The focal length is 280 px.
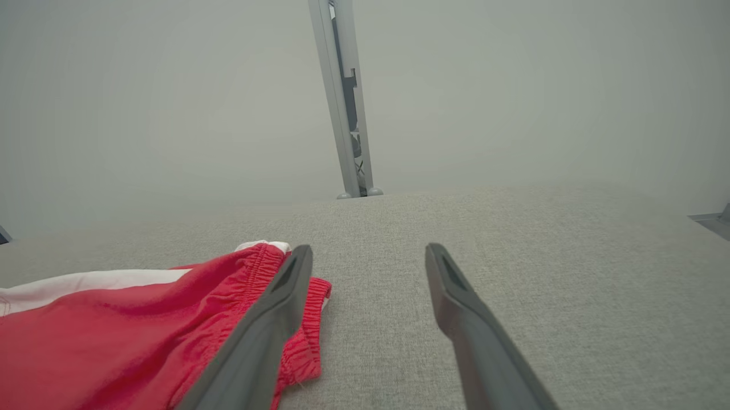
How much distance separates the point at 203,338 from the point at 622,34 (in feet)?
2.668

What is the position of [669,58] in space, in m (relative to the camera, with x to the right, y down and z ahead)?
(0.619, -0.347, 0.523)

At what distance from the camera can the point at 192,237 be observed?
1.101 feet

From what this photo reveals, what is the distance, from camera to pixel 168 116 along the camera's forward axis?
23.66 inches

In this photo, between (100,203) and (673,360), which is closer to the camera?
(673,360)

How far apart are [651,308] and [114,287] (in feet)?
1.276

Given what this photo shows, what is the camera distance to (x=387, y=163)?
0.674 metres

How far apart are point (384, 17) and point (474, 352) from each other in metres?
0.618

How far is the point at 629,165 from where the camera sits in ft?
2.129

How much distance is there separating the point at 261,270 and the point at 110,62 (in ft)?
2.228

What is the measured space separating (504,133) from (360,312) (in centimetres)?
59.1

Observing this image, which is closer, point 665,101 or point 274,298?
point 274,298

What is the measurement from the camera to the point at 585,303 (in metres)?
0.189

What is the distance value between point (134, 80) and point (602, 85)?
96.8cm

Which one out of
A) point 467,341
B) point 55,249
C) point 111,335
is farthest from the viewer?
point 55,249

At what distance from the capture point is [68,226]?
0.742 meters

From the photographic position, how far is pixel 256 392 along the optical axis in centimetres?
6.1

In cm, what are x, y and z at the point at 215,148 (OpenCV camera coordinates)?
(-34.1, -18.6, 64.0)

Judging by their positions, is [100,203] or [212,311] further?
[100,203]

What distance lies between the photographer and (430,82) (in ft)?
1.875

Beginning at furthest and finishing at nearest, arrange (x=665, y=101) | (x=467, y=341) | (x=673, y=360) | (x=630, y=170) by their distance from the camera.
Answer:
(x=630, y=170)
(x=665, y=101)
(x=673, y=360)
(x=467, y=341)

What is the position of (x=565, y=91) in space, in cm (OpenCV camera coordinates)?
(42.0, -28.8, 56.9)

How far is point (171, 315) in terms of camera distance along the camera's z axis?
7.43 inches
